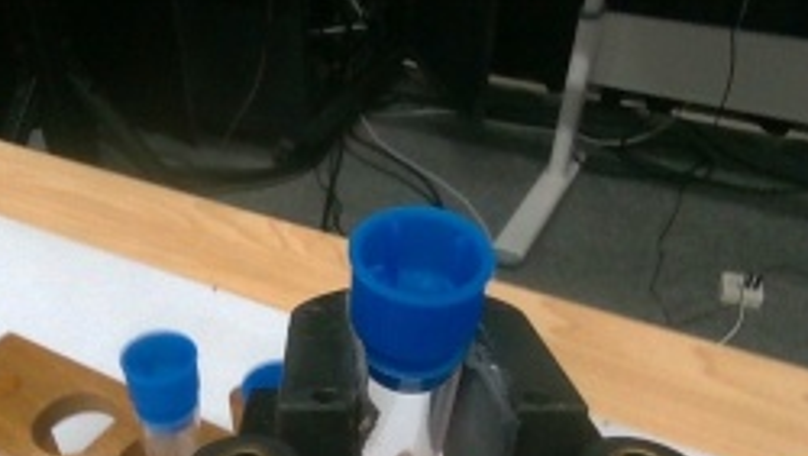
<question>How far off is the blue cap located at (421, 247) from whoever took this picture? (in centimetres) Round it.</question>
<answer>~8 centimetres.</answer>
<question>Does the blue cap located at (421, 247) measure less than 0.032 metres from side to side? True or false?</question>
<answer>True.</answer>
